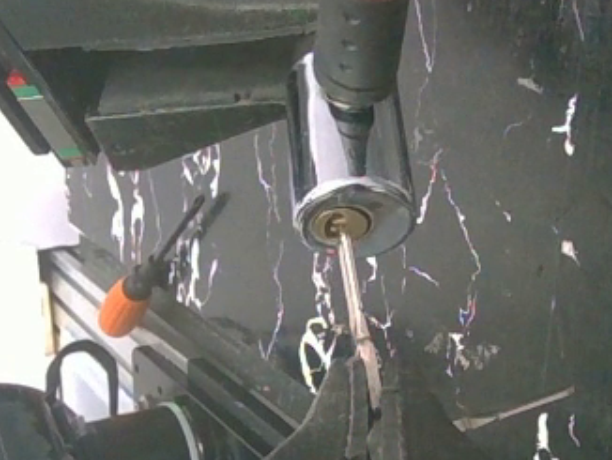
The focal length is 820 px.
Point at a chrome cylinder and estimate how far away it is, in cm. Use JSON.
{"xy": [353, 198], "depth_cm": 15.6}
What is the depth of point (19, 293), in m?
0.699
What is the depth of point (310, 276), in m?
0.353
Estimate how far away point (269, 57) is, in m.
0.200
